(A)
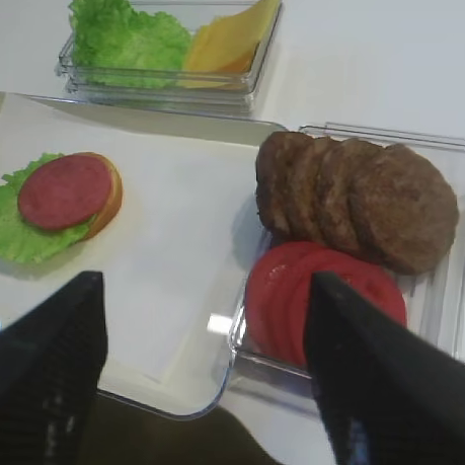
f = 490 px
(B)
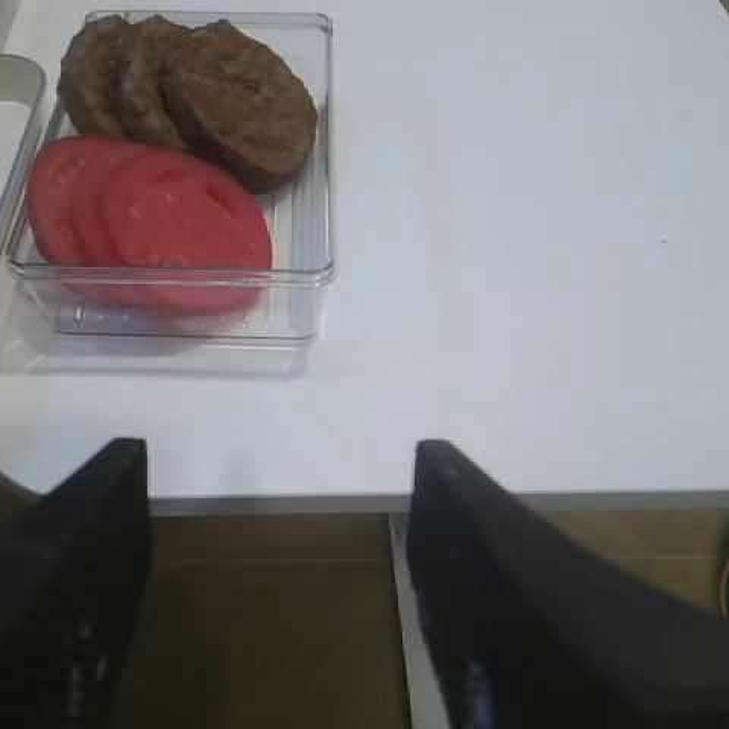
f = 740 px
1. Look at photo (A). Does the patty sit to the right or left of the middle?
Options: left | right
right
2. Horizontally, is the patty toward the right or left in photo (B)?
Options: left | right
left
